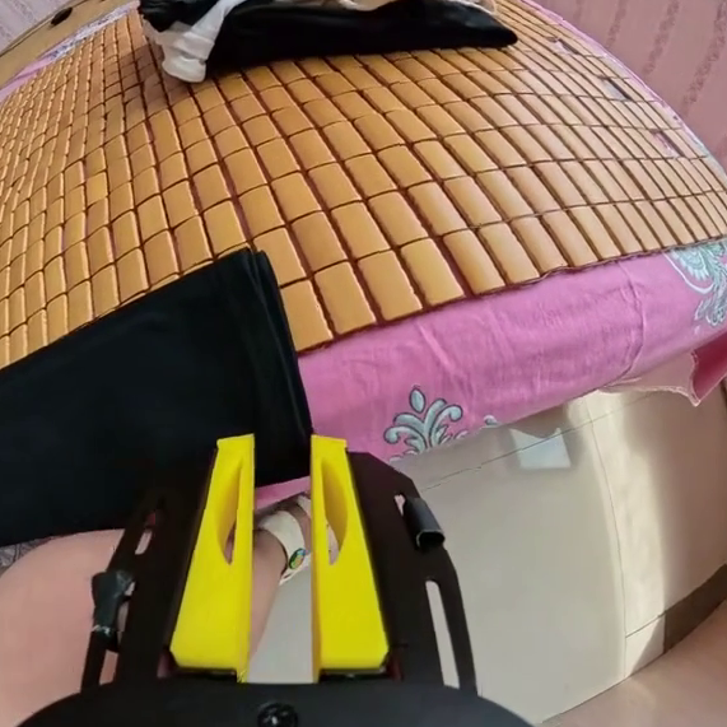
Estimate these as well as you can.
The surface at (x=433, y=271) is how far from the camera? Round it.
approx. 21 cm
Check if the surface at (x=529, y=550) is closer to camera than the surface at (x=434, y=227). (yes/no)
no
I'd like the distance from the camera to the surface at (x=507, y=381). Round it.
approx. 21 cm
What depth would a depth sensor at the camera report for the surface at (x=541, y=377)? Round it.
approx. 21 cm
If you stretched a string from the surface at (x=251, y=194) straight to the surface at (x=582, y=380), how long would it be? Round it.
approx. 25 cm
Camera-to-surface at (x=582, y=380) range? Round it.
approx. 22 cm
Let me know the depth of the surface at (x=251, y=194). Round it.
approx. 23 cm
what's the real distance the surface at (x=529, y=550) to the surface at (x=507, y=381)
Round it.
approx. 64 cm
